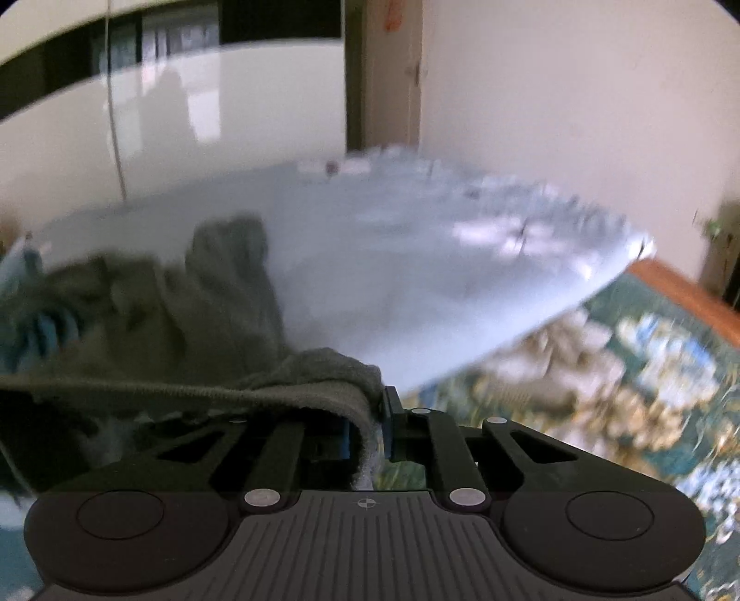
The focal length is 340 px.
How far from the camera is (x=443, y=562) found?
1.60 inches

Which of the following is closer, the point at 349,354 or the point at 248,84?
the point at 349,354

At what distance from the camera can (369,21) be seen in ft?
7.816

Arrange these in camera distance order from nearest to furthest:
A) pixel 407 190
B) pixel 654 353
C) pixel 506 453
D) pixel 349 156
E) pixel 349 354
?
pixel 506 453, pixel 349 354, pixel 654 353, pixel 407 190, pixel 349 156

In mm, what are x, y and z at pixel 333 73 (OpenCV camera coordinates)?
(-152, -1130, 1324)

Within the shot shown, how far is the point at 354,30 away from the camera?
2528 millimetres

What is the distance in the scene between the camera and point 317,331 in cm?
32.8

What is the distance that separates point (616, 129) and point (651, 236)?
576 mm

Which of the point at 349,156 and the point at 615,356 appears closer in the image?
the point at 615,356

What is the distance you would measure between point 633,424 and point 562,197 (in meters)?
0.629

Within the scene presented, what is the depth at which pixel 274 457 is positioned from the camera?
0.230 feet

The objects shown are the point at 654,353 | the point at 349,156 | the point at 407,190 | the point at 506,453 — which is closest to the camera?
the point at 506,453

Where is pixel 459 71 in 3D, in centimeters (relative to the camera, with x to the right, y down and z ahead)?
(66.3, -173.2, 195.2)

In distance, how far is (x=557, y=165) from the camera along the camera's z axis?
65.27 inches

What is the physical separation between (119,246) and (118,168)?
2.731 feet

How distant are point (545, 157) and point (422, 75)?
1.266 meters

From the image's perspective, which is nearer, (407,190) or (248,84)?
(407,190)

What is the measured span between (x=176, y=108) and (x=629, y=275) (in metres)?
1.619

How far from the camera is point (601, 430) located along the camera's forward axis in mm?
278

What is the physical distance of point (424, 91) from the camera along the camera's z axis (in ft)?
7.552

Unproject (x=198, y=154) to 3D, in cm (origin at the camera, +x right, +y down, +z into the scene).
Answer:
(-71.5, -68.9, 124.1)

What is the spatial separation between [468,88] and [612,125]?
1084 mm

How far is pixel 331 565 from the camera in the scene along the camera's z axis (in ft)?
0.133
